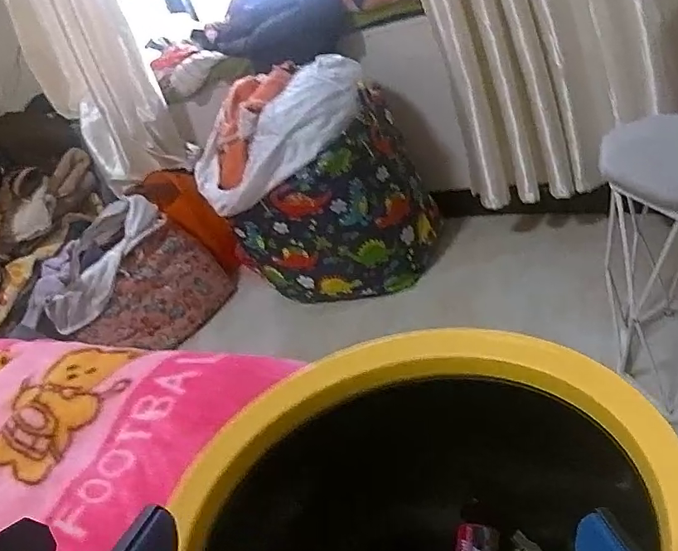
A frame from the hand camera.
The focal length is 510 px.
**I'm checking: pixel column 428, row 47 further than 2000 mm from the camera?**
No.

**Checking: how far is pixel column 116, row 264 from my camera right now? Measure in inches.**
55.3 in.

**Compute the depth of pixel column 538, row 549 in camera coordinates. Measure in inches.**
12.9 in.

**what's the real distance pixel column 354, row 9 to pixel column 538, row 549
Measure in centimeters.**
139.7 cm.

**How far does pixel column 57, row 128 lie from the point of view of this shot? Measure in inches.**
70.4 in.

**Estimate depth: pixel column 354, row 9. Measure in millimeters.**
1319 mm.

